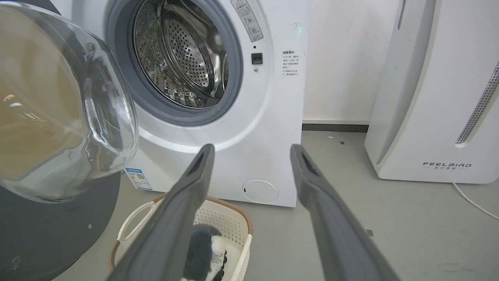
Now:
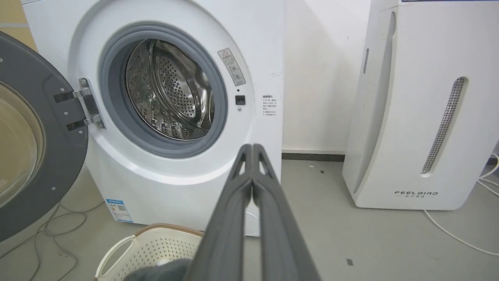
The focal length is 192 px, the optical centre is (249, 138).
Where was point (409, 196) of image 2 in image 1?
[439, 167]
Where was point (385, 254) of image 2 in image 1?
[408, 227]
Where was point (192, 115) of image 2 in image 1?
[205, 84]
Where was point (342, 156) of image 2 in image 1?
[365, 126]
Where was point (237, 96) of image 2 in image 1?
[253, 55]
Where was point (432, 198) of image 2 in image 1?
[464, 171]
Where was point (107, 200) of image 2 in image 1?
[126, 169]
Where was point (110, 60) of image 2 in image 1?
[115, 19]
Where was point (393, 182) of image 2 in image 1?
[423, 153]
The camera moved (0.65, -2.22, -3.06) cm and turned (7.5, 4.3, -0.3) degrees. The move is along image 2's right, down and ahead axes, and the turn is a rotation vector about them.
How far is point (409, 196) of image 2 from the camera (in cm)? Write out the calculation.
Same point in image 1: (439, 167)
Lens distortion: too large to triangulate
Depth by eye ≈ 65.8 cm
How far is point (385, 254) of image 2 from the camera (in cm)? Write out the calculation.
Same point in image 1: (408, 227)
Lens distortion: too large to triangulate
Depth by eye ≈ 56.9 cm
